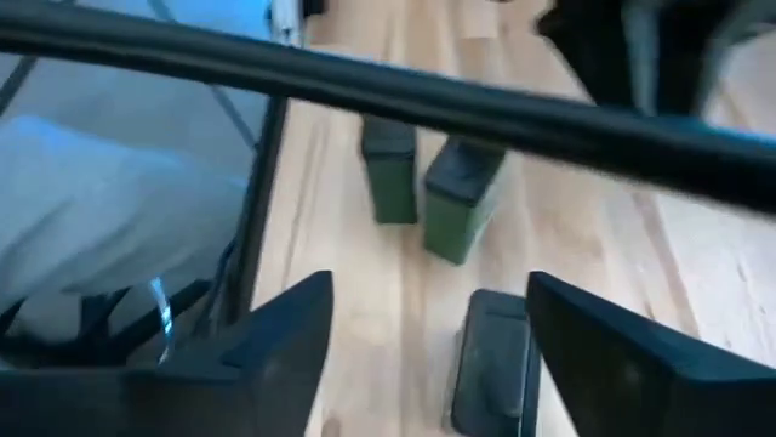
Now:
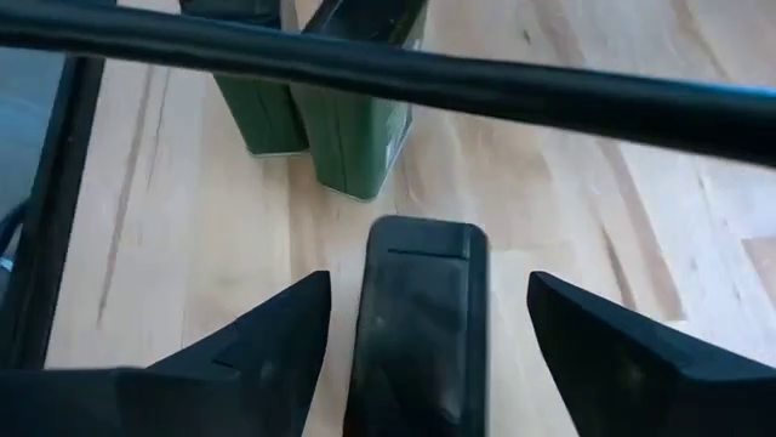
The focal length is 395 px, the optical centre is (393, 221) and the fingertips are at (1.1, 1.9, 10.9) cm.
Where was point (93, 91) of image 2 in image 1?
[272, 173]
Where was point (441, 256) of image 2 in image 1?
[513, 318]
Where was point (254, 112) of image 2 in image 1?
[382, 191]
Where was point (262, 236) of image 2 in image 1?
[381, 286]
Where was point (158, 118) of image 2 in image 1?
[313, 194]
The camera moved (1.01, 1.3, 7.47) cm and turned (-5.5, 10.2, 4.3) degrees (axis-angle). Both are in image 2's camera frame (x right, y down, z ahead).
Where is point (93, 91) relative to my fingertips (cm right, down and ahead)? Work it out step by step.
Match in image 1: (272, 173)
Lens distortion: small
Corrected for the turn = (272, 173) rotated by (5.5, -10.2, -4.3) degrees = (182, 142)
Shift in x = 182 - 93 = 89 px
Pixels from centre = 182 - 393 = -211 px
Depth = (focal length * move right - pixels from centre * move ahead) / shift = (395 * 1.01 - (-211) * 7.47) / 89 = (398.95 - (-1576.17)) / 89 = 1975.12 / 89 = 22.2 cm
Right of the camera ≈ -17.1 cm
Down from the camera ≈ -7.4 cm
From the fingertips = (right, down, depth) - fingertips = (-17.1, -7.4, 22.2) - (1.1, 1.9, 10.9) = (-18.2, -9.3, 11.3) cm
Would the fingertips close on that exact spot? no
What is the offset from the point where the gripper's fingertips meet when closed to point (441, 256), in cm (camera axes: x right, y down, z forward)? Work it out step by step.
Match in image 1: (513, 318)
Lens distortion: small, but the parallax is too slight for a reliable depth
Estimated depth ≈ 9.6 cm
Right of the camera = (x - centre x) * depth / focal length = (441 - 393) * 9.6 / 395 = 1.2 cm
Down from the camera = (y - centre y) * depth / focal length = (256 - 221) * 9.6 / 395 = 0.9 cm
From the fingertips = (right, down, depth) - fingertips = (1.2, 0.9, 9.6) - (1.1, 1.9, 10.9) = (0.1, -1.0, -1.3) cm
Would the fingertips close on that exact spot? maybe
